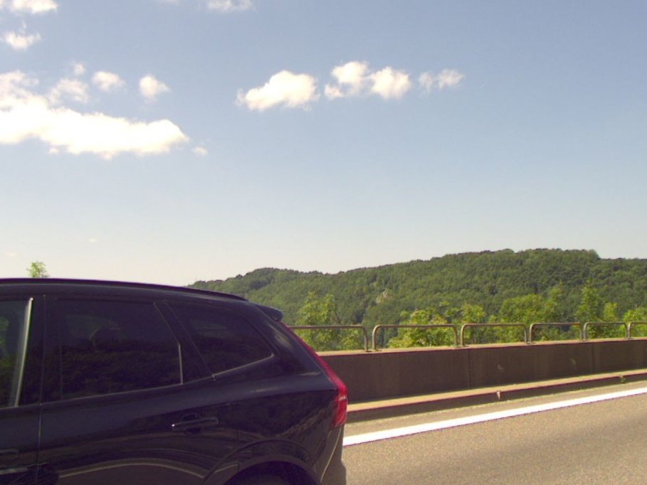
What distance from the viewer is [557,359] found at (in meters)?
15.1

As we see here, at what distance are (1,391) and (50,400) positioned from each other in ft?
4.42

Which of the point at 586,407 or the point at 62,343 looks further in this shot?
the point at 586,407

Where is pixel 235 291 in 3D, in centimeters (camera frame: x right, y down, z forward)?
(-47, 25, 367)

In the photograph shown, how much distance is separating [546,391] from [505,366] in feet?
2.73

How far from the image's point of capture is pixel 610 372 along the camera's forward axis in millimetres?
15781

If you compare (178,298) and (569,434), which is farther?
(569,434)

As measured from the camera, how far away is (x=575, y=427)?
944 centimetres

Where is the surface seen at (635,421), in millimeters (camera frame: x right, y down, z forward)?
(4280, 2398, 10107)

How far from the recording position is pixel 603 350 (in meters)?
16.7

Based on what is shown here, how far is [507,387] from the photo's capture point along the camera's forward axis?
40.8 ft

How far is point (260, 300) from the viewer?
3698 mm

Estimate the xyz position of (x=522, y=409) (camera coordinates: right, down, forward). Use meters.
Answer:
(2.98, 2.46, 10.91)

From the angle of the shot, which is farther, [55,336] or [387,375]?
[387,375]

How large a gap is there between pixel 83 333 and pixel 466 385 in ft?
34.2

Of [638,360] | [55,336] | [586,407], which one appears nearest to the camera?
[55,336]

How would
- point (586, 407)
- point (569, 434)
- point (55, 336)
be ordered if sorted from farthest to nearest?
point (586, 407) > point (569, 434) > point (55, 336)

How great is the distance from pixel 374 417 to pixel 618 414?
3750mm

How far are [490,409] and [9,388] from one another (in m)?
8.85

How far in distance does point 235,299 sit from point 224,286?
84 millimetres

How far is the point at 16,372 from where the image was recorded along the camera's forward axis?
3.04 metres

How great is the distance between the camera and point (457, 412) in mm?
10537

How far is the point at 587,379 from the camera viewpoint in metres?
14.6
